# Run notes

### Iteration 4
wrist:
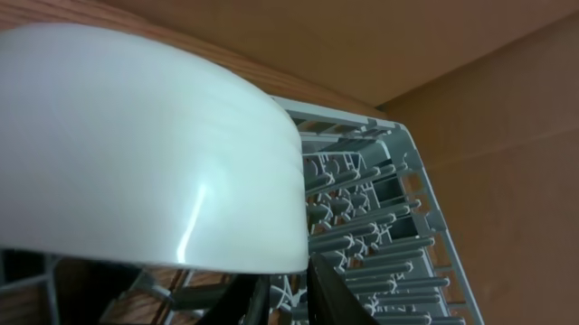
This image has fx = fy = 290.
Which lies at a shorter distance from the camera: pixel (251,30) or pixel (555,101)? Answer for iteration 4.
pixel (251,30)
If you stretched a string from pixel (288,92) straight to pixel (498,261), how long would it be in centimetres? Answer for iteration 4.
about 55.6 centimetres

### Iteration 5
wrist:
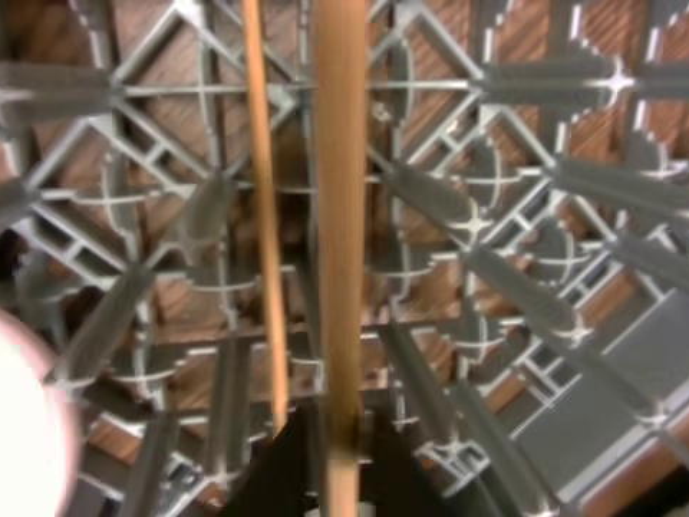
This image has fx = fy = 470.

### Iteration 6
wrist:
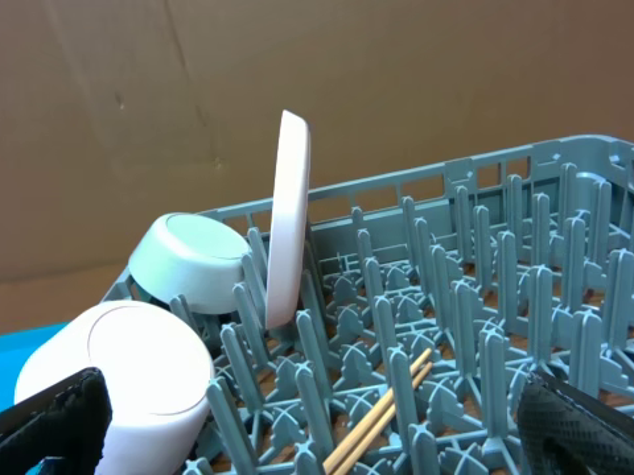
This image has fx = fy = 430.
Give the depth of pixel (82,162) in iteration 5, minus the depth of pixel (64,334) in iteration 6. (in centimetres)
-9.0 centimetres
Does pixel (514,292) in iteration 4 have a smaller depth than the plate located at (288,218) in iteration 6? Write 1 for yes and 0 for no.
0
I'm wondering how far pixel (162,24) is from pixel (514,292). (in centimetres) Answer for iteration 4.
about 76.7 centimetres
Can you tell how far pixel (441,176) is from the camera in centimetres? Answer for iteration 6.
about 49.1 centimetres
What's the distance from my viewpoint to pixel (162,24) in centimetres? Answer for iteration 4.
about 29.7 centimetres
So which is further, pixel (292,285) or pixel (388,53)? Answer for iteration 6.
pixel (388,53)
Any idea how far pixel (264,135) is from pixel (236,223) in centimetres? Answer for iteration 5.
about 4.4 centimetres
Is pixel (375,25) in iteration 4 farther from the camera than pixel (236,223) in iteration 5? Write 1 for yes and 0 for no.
1
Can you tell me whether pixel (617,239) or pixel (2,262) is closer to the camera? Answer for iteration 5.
pixel (2,262)
